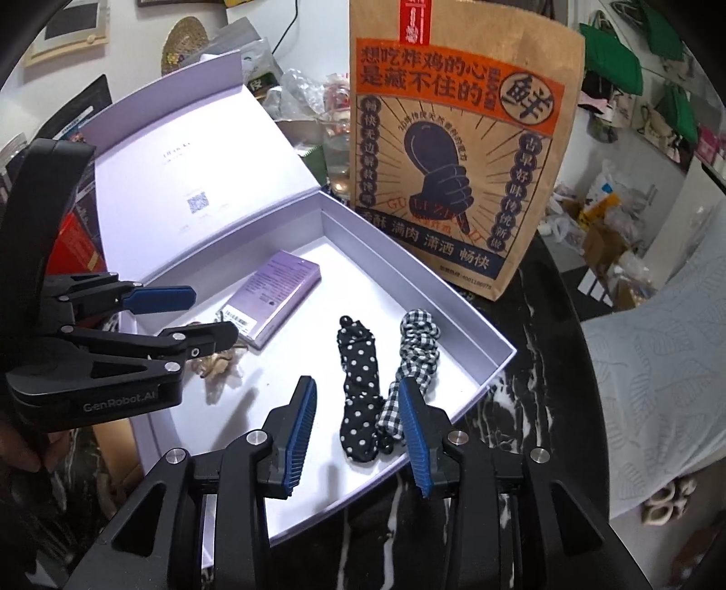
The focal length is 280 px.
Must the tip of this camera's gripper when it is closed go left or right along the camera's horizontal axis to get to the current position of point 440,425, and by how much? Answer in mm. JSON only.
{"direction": "right", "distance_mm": 26}

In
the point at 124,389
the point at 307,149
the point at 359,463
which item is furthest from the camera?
the point at 307,149

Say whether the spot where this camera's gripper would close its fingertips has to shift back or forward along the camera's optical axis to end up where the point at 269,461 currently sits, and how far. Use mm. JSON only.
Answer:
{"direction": "back", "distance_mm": 60}

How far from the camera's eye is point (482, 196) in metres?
0.17

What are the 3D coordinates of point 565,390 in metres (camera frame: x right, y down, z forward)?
(0.165, 0.064, 0.172)

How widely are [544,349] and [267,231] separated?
262 mm

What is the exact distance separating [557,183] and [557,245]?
1.693ft

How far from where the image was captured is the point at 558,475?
0.170ft

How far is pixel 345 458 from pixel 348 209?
186 millimetres

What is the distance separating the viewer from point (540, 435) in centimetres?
15.5

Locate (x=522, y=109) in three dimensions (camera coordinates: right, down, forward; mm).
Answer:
(94, -114, 108)

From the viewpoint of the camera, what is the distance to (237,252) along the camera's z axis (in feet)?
0.75

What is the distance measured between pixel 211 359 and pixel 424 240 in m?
0.19

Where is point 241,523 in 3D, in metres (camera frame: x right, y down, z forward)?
(-0.026, 0.047, 0.044)

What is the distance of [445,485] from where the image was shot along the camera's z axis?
0.06 meters

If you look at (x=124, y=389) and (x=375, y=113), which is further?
(x=375, y=113)

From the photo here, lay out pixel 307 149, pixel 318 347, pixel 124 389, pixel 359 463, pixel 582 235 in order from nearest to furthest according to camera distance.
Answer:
pixel 124 389 < pixel 359 463 < pixel 318 347 < pixel 307 149 < pixel 582 235

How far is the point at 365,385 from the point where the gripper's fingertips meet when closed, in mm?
35

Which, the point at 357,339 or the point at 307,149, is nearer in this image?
the point at 357,339

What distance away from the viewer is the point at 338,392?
185 mm

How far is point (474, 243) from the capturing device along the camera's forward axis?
19.6cm

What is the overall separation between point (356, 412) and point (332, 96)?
43.5cm

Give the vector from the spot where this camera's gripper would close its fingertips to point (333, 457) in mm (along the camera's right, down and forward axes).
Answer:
(-17, 57, 29)

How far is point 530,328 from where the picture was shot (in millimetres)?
208

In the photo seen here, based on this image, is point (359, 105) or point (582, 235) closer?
point (359, 105)

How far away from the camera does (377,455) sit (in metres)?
0.16

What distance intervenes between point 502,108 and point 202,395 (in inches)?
11.07
